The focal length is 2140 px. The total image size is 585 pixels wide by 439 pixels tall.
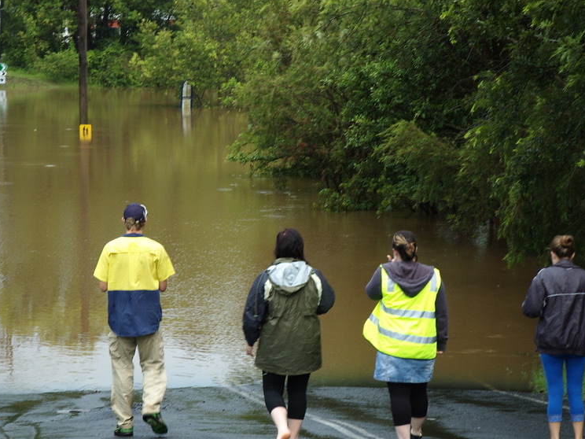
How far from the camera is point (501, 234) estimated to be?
1036 inches

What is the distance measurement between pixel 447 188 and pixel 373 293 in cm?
2135

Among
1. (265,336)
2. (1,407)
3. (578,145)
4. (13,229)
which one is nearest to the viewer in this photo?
(265,336)

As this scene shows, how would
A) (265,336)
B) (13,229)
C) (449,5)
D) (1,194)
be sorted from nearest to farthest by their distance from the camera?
1. (265,336)
2. (449,5)
3. (13,229)
4. (1,194)

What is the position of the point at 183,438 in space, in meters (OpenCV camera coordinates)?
(-0.75, 1.50, 14.66)

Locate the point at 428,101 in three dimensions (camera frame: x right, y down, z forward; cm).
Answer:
(235, -204, 3683)

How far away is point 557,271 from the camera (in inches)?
540

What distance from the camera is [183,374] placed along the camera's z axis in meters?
22.3

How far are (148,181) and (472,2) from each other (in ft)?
98.2

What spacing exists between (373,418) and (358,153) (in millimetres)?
28439

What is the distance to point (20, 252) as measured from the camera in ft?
119

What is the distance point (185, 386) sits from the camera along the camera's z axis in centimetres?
2114

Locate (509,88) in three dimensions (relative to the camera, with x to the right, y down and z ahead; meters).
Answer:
(2.58, -1.56, 25.48)

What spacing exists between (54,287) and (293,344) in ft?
58.1

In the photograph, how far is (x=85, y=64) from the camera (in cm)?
7465

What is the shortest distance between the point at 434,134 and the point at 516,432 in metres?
20.1

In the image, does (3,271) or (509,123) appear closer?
(509,123)

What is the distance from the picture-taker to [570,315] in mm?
13568

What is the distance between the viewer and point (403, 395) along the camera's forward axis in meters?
13.4

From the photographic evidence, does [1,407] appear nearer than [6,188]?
Yes

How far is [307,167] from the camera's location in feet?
165

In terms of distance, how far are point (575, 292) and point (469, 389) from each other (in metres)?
7.75

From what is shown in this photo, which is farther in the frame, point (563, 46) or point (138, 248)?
point (563, 46)
